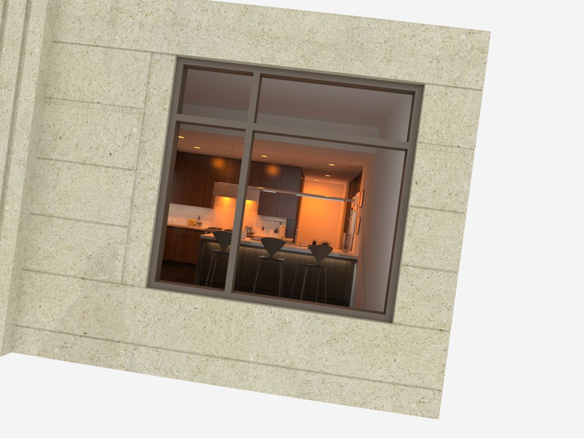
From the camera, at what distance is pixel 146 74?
4.72 metres

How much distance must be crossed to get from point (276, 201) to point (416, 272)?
725 centimetres

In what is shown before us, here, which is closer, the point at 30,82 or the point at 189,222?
the point at 30,82

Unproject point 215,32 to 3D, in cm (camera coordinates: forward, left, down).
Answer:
(467, 70, -172)

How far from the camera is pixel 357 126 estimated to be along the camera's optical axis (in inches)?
315

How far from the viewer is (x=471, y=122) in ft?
14.9

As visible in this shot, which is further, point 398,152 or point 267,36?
point 398,152

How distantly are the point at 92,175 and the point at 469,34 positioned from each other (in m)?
3.69

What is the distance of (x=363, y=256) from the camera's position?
771 centimetres

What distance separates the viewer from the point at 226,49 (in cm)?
467

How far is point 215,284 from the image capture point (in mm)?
9049

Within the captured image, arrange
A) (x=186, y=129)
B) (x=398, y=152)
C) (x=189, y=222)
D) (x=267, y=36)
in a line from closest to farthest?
(x=267, y=36), (x=398, y=152), (x=186, y=129), (x=189, y=222)

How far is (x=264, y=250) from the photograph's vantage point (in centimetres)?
891

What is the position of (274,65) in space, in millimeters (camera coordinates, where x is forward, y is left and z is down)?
(4643, 160, -1411)

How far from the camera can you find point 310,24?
4.62 m

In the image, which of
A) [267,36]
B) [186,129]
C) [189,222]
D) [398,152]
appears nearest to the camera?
[267,36]

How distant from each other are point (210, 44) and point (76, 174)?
1757 mm

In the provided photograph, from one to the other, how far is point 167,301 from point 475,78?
3463 millimetres

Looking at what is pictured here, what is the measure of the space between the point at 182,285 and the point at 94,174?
1.32 meters

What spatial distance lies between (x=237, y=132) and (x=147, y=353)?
4.32m

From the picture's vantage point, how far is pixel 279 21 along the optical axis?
4.63 metres

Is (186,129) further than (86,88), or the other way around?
(186,129)

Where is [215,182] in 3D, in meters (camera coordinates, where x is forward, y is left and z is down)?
(11.64, 1.77, -0.83)
